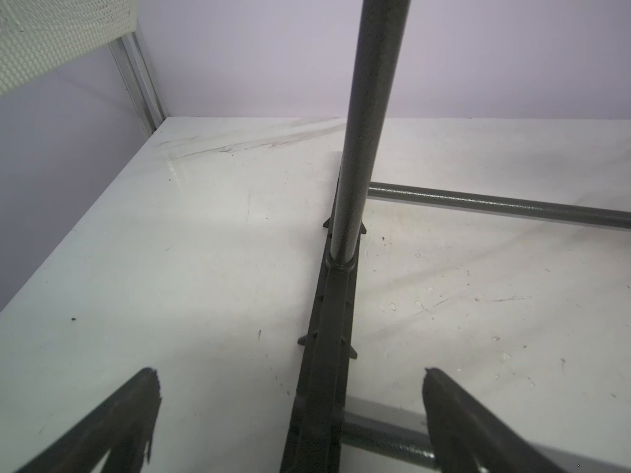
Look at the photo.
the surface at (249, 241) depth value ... 9 inches
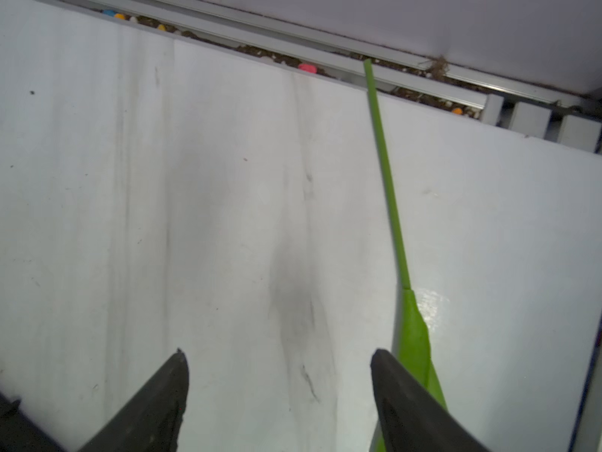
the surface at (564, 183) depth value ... 6 inches
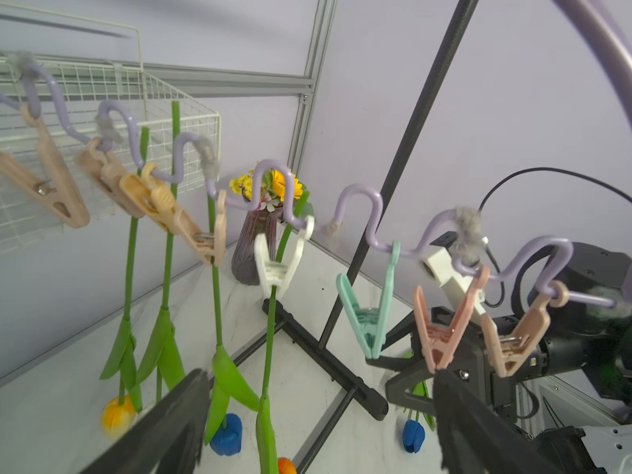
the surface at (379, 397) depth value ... 19 inches
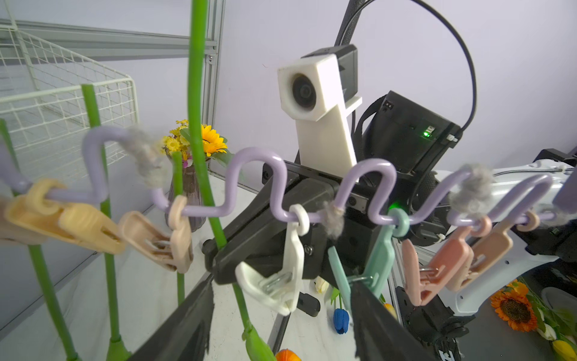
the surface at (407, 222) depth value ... 4 inches
